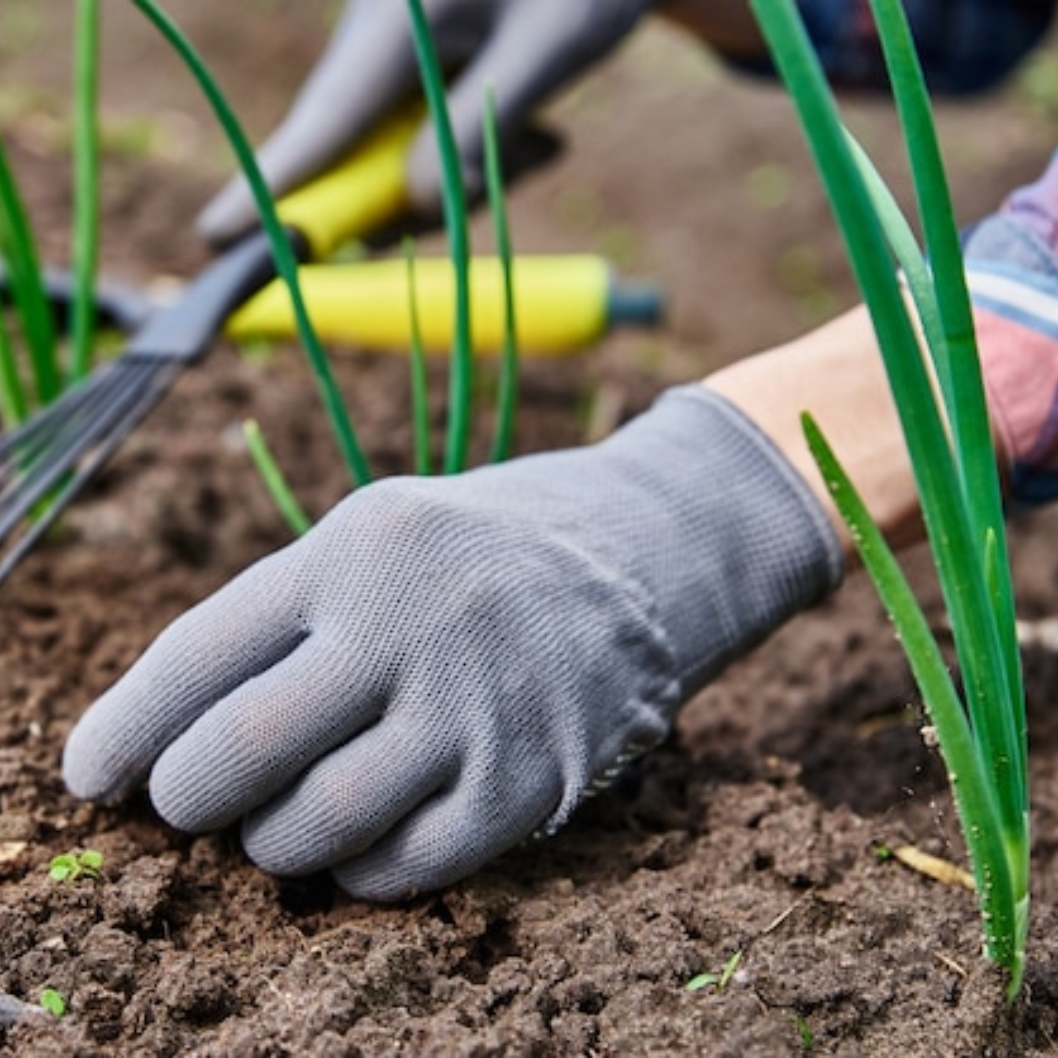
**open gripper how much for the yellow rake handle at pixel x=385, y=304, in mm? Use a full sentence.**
Side to side, the width of the yellow rake handle at pixel x=385, y=304 is about 26 millimetres.

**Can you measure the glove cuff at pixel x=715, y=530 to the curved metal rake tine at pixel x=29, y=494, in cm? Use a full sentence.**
The distance of the glove cuff at pixel x=715, y=530 from the curved metal rake tine at pixel x=29, y=494 is about 18.3 centimetres.

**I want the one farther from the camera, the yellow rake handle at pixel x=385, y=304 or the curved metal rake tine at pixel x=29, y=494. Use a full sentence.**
Of the pair the yellow rake handle at pixel x=385, y=304 and the curved metal rake tine at pixel x=29, y=494, the one farther out is the yellow rake handle.

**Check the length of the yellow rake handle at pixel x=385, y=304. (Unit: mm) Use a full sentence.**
The object referred to as the yellow rake handle at pixel x=385, y=304 is roughly 137 millimetres long.

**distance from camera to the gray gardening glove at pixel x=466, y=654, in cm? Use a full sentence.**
The z-distance from the camera to the gray gardening glove at pixel x=466, y=654 is 57.2 centimetres.

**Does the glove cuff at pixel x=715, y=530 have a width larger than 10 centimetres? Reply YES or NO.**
NO.

